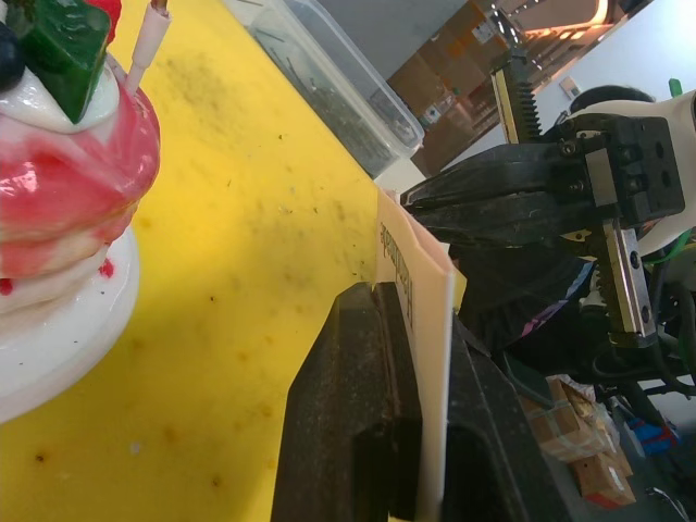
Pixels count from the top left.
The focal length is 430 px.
Operator: Estimate how far from the lens the point at (x=225, y=424) is.
[A] 6.3 inches
[B] 18.6 inches
[C] 9.1 inches
[D] 13.0 inches
Robot: A
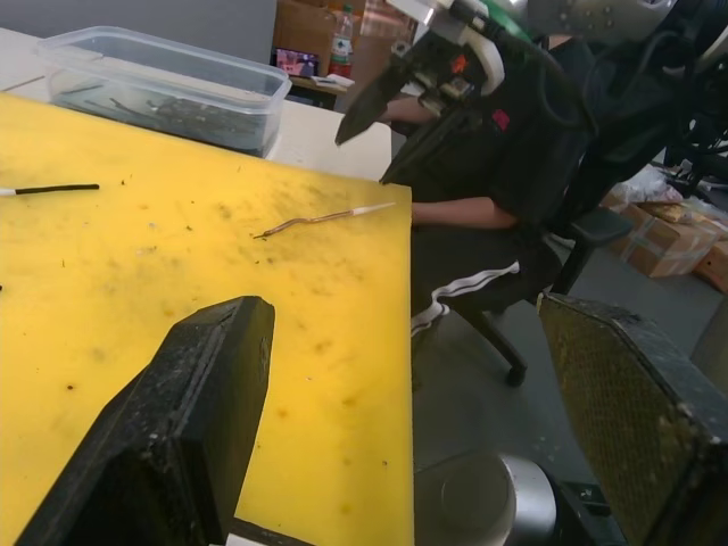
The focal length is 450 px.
Operator: Estimate how far from the lens the point at (x=654, y=529) is.
[A] 4.4 inches
[B] 14.0 inches
[C] 2.4 inches
[D] 7.8 inches
Robot: C
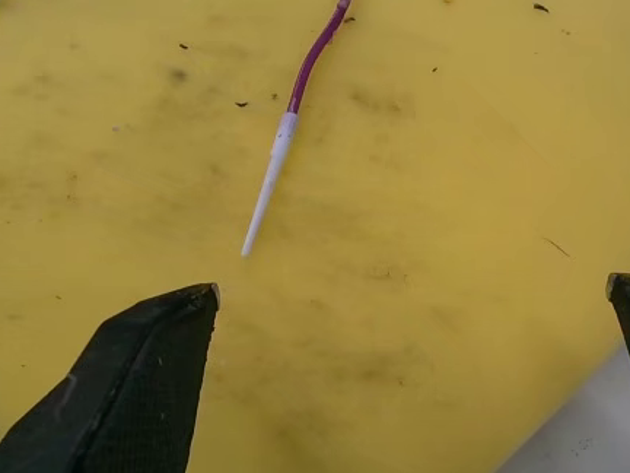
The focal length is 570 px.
Operator: Estimate how far from the lens the point at (x=414, y=462) is.
[A] 5.4 inches
[B] 2.6 inches
Robot: A
